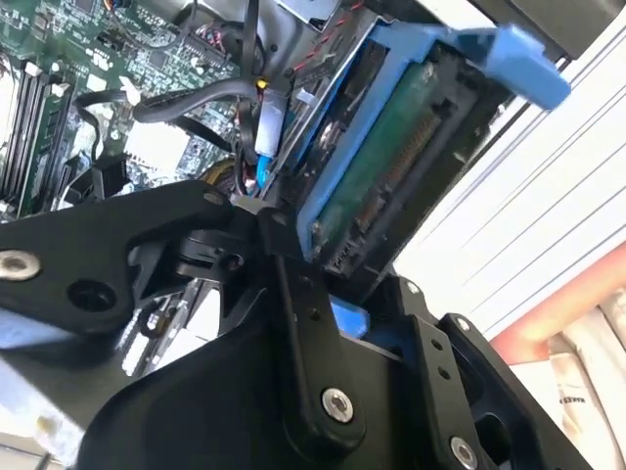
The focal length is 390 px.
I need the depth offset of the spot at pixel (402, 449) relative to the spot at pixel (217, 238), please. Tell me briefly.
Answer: Roughly -0.033 m.
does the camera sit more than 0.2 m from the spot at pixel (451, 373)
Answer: No.
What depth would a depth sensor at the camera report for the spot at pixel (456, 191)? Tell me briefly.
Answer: Depth: 0.381 m.
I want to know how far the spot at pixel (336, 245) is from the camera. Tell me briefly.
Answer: That's 0.125 m.
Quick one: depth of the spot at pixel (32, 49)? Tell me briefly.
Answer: I'd estimate 0.295 m.
